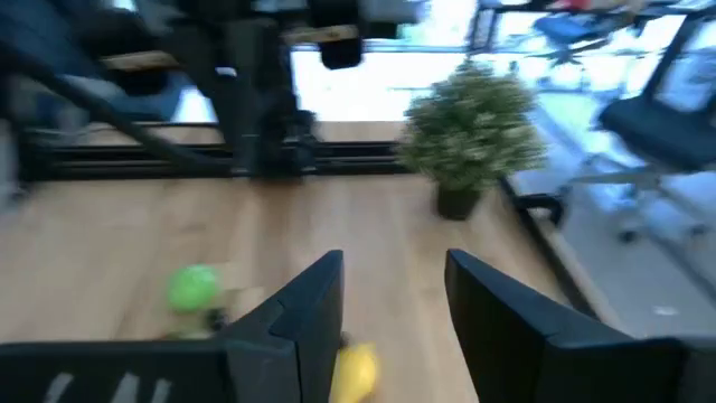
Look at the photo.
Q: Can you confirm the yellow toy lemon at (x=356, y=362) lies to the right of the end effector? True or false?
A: false
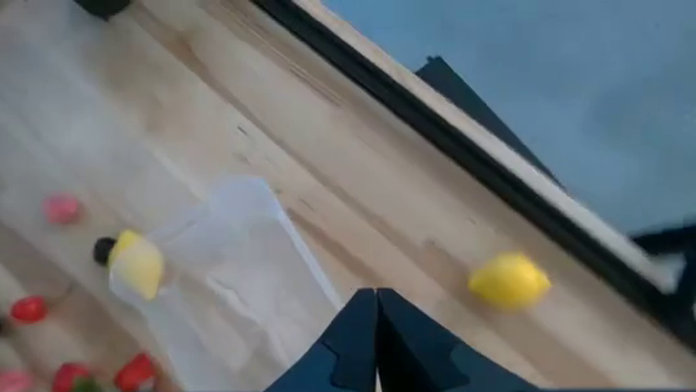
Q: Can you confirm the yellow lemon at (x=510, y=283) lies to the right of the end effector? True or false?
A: true
